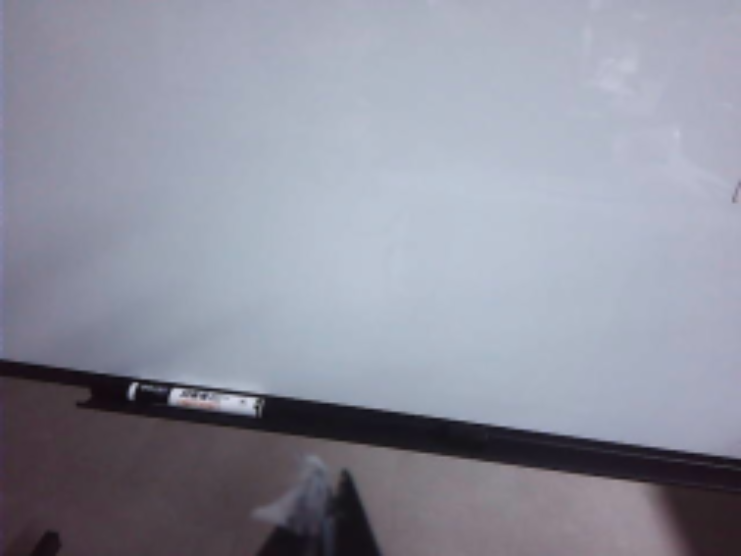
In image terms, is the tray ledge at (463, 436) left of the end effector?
Nope
